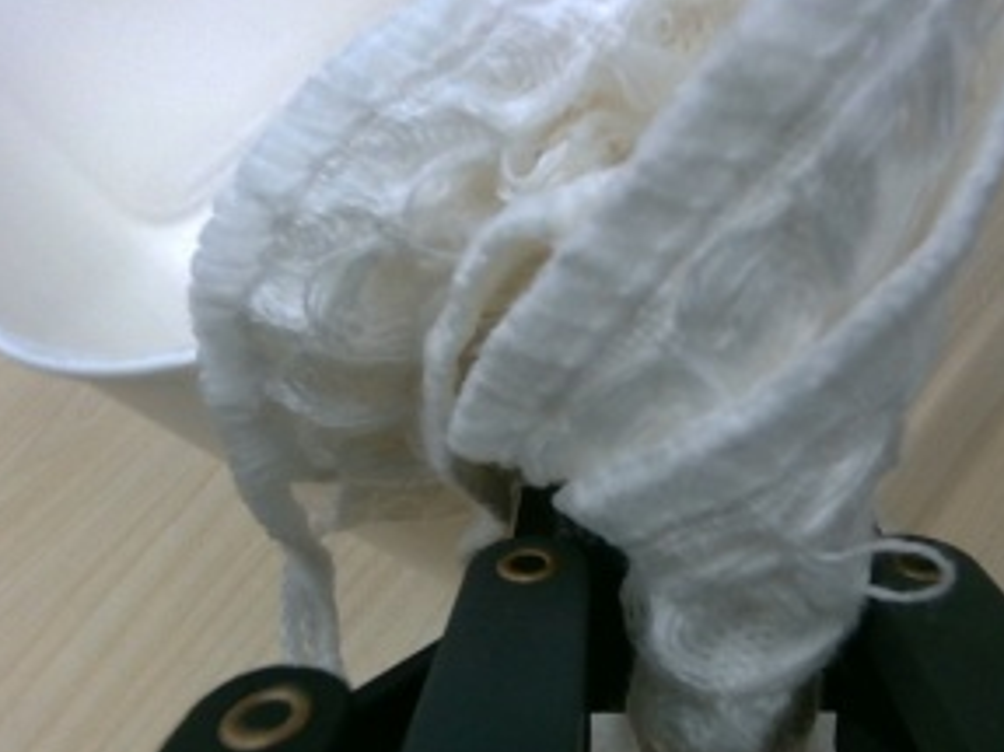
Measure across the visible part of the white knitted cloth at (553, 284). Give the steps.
True size ≈ 6.7 cm
Opposite edges: (239, 181), (907, 400)
Size in pixels = sqrt((907 - 239)^2 + (400 - 181)^2) = 703 px
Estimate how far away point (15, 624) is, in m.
0.236
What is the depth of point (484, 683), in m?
0.059
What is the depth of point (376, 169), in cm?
7.4
